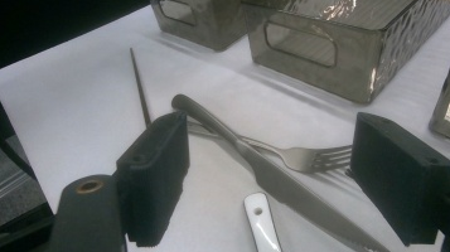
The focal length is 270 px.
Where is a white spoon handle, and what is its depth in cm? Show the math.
Position in the image: (262, 227)
Edge pixels: (252, 232), (273, 226)
Size in the image = sqrt((273 - 252)^2 + (232 - 226)^2) = 22 px
Real size: about 1.5 cm
Distance from the camera = focal length * real size / size in the image = 270 * 1.5 / 22 = 18.4 cm
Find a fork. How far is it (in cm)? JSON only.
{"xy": [306, 158], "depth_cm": 22.2}
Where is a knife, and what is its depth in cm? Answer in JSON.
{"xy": [281, 183], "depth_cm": 20.8}
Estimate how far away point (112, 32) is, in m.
0.481
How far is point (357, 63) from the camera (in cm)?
22.8
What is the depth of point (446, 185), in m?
0.067
